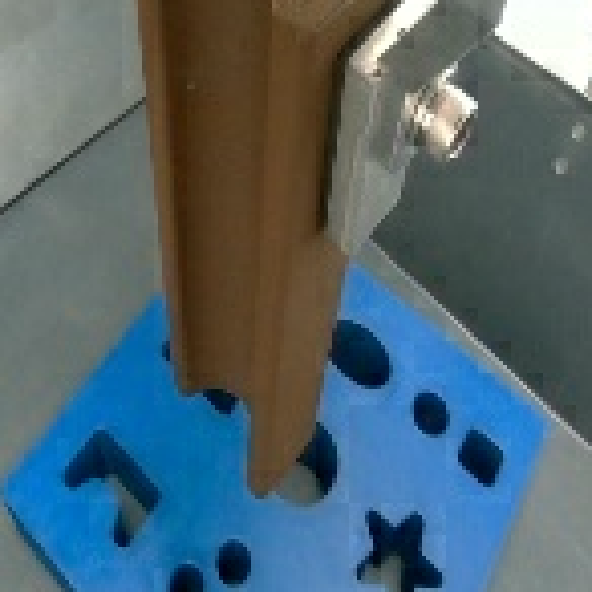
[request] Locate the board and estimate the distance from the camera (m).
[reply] (119, 521), 0.356 m
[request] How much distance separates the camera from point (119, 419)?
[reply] Close to 0.367 m.
